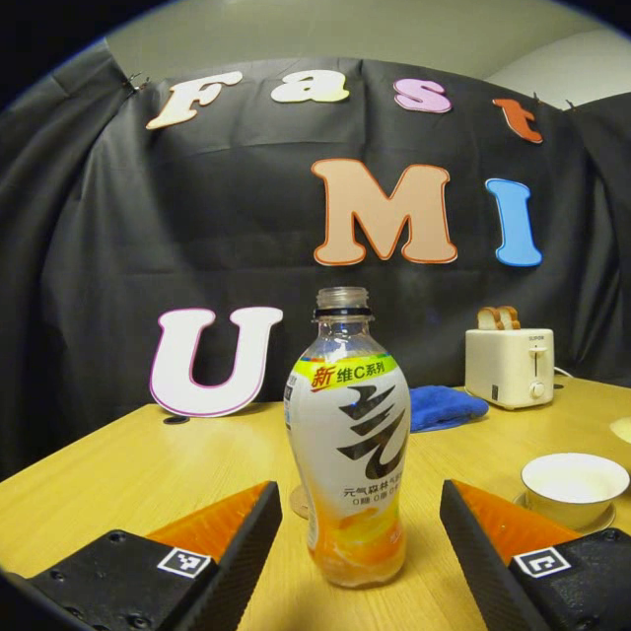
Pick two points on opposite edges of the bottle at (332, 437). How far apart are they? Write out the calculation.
Real size ≈ 5.3 cm
Edge pixels: (289, 437), (407, 437)
Size in the image = 407 − 289 = 118 px
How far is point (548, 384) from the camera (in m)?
0.490
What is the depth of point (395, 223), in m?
0.697
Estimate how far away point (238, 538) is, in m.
0.086
